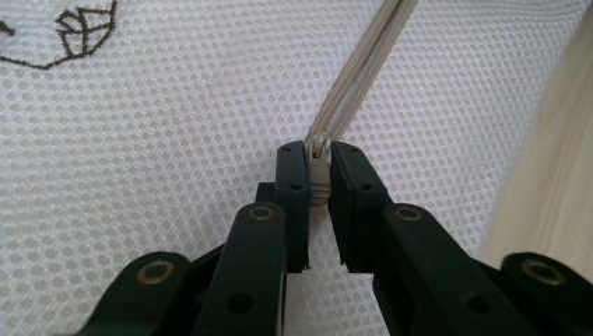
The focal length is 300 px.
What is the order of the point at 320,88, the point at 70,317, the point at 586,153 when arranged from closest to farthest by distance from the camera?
the point at 70,317, the point at 320,88, the point at 586,153

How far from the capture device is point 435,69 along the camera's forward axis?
13.8 centimetres

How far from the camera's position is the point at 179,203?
110 millimetres

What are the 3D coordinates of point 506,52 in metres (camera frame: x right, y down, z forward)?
(0.102, -0.056, 0.145)

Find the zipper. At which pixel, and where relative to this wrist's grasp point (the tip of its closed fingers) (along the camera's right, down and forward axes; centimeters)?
[357, 77], offset (1.6, -4.1, 1.9)

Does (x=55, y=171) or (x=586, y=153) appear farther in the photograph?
(x=586, y=153)

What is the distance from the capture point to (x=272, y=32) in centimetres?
12.6

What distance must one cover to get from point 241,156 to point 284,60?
0.044 m

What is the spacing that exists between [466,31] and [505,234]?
96mm

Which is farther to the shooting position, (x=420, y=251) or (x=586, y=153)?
(x=586, y=153)

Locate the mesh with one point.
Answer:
(175, 140)

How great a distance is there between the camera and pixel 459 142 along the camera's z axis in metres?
0.133

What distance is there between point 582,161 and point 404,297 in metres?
0.144

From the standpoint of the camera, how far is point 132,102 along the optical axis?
11.3 centimetres

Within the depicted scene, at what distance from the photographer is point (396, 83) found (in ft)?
0.440

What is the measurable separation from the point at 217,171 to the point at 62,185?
53 mm

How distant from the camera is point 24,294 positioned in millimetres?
96

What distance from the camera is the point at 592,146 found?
0.150 metres

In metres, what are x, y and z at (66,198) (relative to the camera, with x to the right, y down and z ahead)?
(-0.080, 0.010, 0.104)
